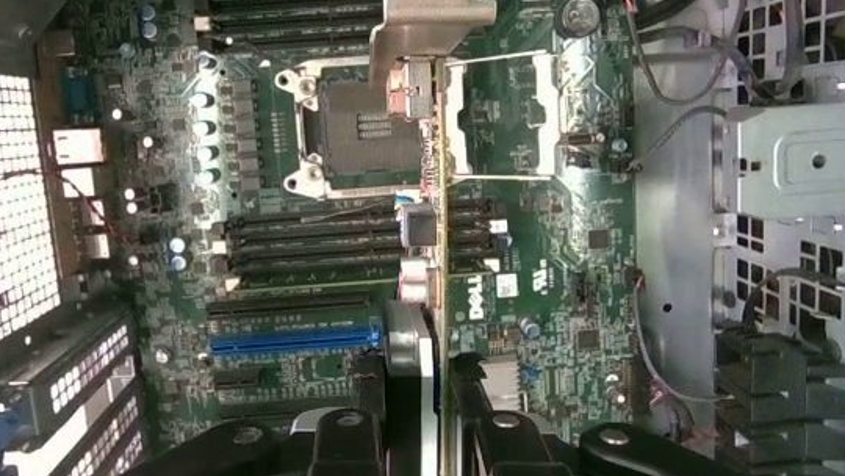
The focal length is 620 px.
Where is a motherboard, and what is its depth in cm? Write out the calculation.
Pixel: (262, 193)
Edges: (73, 208), (632, 191)
Size in the image = √((632 - 73)² + (208 - 191)²) = 559 px
Real size ≈ 30.4 cm
Distance = focal length · real size / size in the image = 620 · 30.4 / 559 = 33.7 cm
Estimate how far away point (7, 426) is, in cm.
23.0
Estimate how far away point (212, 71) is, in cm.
33.0
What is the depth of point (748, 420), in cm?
28.6
